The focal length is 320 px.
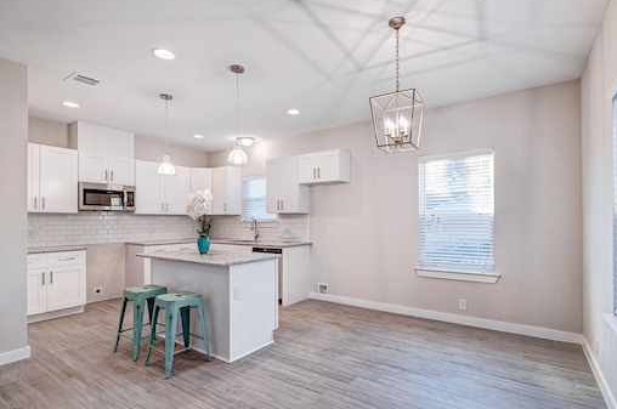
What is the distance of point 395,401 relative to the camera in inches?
89.5

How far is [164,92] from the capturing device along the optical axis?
4.01 meters

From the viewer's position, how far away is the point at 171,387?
258 centimetres

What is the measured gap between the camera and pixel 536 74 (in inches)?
130

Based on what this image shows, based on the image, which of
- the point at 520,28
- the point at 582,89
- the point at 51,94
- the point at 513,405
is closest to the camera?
the point at 513,405

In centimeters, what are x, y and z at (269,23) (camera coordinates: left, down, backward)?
(29, -140, -259)

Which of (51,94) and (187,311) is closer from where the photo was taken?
(187,311)

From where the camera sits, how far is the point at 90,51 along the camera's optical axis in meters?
3.09

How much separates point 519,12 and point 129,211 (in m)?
6.04

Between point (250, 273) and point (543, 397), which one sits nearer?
point (543, 397)

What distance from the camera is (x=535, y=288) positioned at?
11.4ft

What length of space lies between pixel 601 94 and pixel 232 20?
2945mm

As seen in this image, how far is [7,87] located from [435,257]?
4969 millimetres

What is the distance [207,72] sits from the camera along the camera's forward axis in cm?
344

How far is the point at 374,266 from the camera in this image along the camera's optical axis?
4740mm

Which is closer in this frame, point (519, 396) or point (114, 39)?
point (519, 396)

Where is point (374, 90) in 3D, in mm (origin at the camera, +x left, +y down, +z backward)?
(-801, -1344, -3832)

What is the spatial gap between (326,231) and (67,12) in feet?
12.9

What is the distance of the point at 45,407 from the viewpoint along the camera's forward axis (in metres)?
2.36

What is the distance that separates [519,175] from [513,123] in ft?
2.06

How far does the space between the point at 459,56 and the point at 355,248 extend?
296 centimetres

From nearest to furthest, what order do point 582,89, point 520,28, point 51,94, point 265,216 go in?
1. point 520,28
2. point 582,89
3. point 51,94
4. point 265,216

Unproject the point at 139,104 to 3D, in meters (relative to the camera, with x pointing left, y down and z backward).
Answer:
(2.19, -1.28, -4.42)
